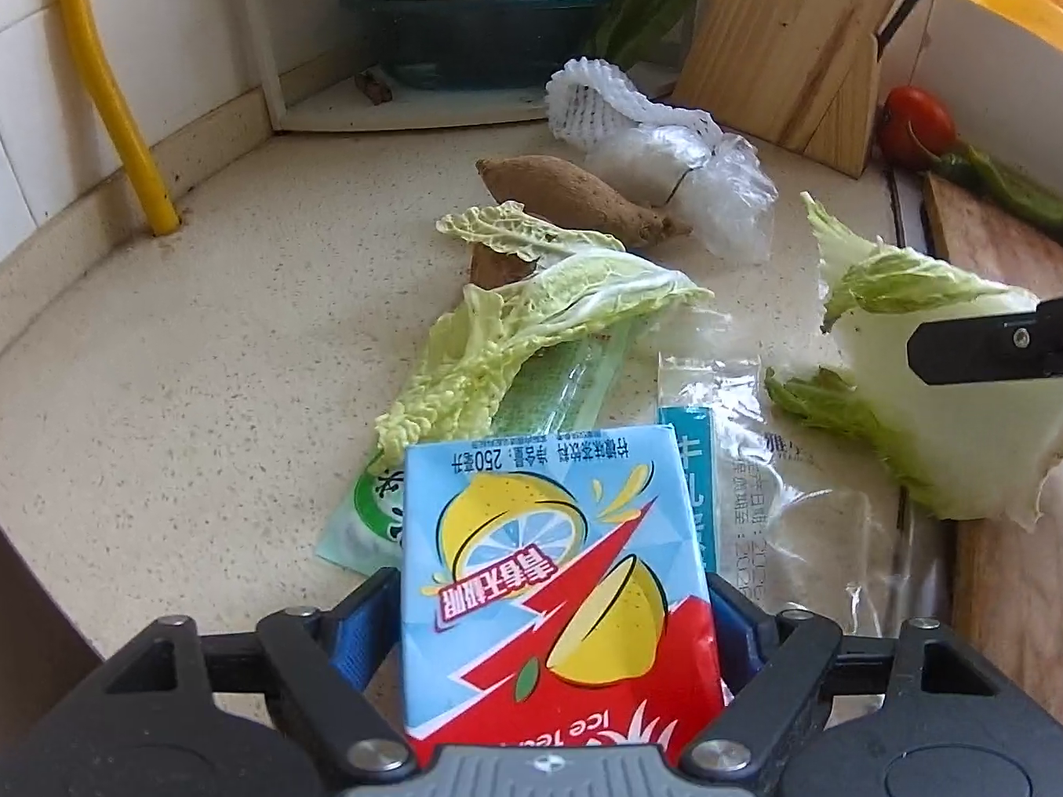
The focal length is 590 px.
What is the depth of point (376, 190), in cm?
30.0
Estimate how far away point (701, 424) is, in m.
0.180
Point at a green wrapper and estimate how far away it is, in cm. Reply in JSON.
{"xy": [362, 521], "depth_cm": 17.3}
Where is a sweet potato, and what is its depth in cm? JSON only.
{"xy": [574, 195], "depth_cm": 24.2}
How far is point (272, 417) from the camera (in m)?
0.201
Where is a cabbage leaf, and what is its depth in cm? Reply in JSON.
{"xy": [543, 317], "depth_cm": 18.6}
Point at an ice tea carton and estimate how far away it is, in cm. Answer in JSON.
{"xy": [555, 584], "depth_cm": 11.0}
